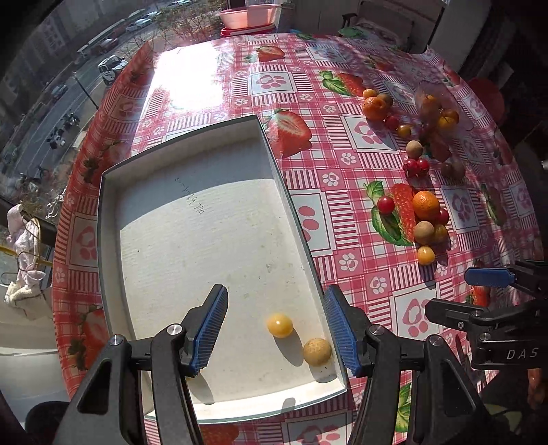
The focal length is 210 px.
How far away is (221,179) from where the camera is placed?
0.22 meters

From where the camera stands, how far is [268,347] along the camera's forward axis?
0.578ft

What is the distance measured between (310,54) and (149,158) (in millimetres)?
369

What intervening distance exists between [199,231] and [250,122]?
0.434 feet

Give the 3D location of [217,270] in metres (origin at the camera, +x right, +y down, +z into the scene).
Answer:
(-0.056, 0.035, 0.195)

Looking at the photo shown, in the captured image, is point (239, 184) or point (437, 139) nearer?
point (239, 184)

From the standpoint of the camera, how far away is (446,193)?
0.739ft

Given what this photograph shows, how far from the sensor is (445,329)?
0.577 feet

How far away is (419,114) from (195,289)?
0.42 meters

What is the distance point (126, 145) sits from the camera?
0.24m

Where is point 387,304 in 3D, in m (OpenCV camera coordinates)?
(0.115, 0.073, 0.189)

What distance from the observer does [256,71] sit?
289 millimetres

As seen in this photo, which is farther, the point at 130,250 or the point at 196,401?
the point at 130,250

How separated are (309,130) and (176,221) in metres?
0.20

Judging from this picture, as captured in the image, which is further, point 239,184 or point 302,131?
point 302,131

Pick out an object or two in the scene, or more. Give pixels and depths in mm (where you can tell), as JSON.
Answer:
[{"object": "yellow fruit", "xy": [280, 324], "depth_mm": 167}, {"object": "pink basin", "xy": [249, 15]}, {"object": "brown longan", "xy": [316, 351], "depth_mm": 156}, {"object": "white tray", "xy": [113, 239], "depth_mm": 196}]

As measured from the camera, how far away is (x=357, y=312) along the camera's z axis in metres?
0.09

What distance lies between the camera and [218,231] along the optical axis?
20.5 cm
